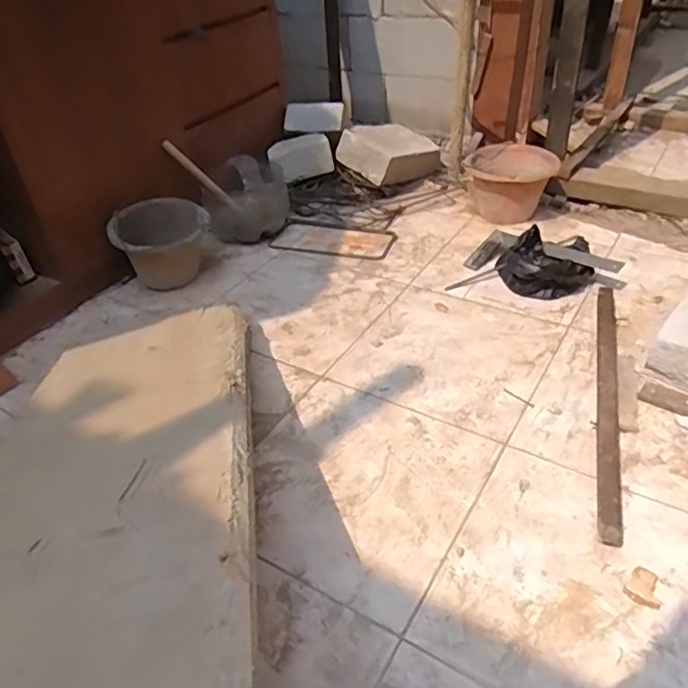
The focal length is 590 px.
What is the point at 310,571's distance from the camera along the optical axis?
0.882 m

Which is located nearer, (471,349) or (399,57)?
(471,349)

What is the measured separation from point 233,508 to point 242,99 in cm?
115.2

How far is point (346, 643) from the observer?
800 mm

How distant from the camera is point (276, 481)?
39.88 inches

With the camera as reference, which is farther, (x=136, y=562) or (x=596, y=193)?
(x=596, y=193)

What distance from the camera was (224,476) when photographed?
2.384ft

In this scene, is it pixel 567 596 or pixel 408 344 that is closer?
pixel 567 596

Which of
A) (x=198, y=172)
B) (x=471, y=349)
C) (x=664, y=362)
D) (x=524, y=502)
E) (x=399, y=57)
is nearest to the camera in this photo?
(x=524, y=502)

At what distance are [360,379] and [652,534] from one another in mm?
582

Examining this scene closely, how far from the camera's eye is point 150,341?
45.28 inches

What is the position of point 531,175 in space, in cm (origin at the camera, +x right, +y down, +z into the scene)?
(50.0, -44.9, 157.4)

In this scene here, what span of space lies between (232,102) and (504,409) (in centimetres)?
100.4

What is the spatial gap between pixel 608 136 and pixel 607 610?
1783mm

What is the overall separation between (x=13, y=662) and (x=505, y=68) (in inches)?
83.85

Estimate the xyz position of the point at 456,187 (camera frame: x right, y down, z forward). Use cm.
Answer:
(36.0, -50.1, 189.1)

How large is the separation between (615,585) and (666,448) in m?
0.295

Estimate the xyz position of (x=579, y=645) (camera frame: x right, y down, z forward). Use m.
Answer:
(0.312, 0.398, 0.780)

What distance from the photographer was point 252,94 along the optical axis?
1.500 m

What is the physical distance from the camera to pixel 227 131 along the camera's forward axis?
1542 mm

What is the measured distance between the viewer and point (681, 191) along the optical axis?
1693mm

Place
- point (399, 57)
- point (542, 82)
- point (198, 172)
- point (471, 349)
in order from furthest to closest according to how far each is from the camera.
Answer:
point (542, 82) → point (399, 57) → point (198, 172) → point (471, 349)

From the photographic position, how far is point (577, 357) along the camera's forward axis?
121.3 cm
